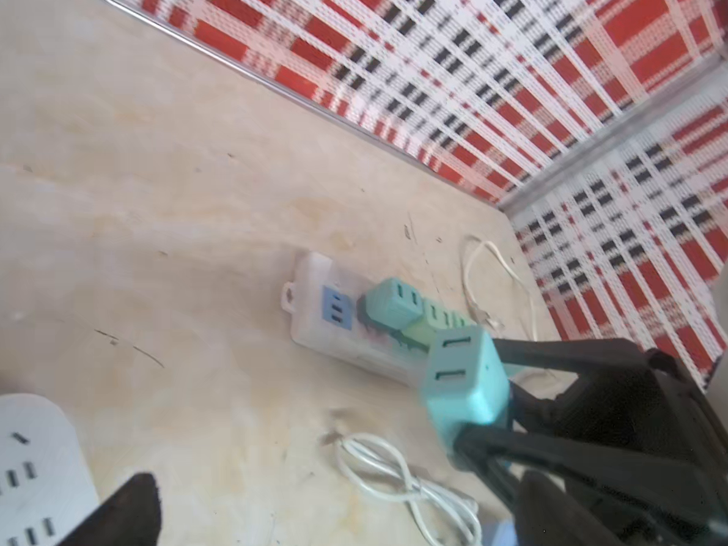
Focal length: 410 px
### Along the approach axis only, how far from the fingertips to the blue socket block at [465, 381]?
0.061 m

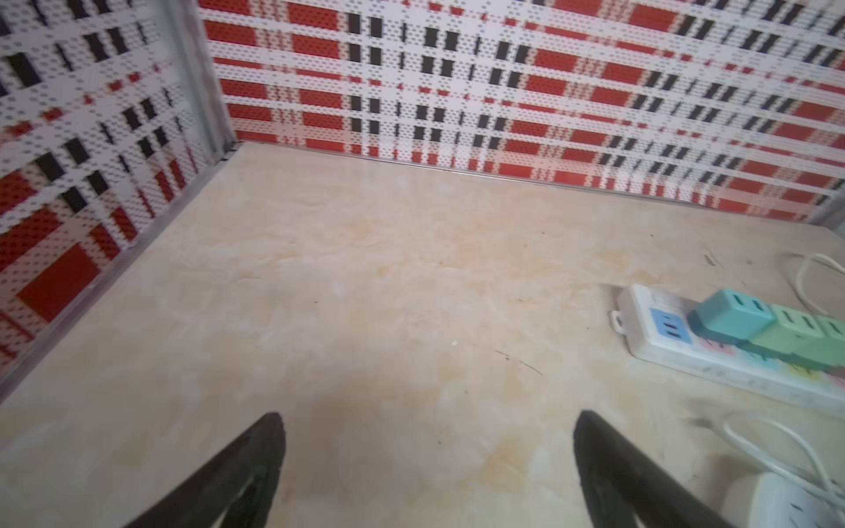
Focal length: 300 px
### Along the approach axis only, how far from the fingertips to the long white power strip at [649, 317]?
0.188 m

